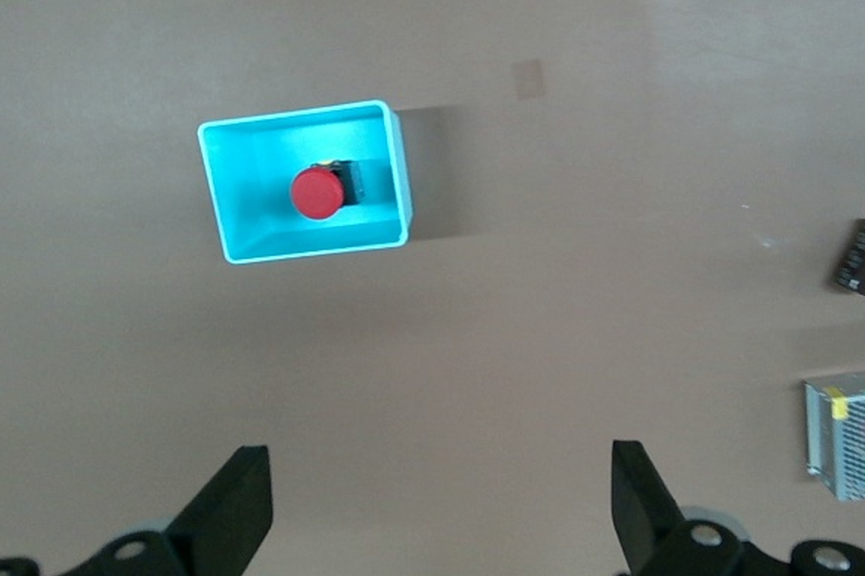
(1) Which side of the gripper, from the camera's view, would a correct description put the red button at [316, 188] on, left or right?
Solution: Left.
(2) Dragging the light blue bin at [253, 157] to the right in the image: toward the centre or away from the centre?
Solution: Toward the centre.
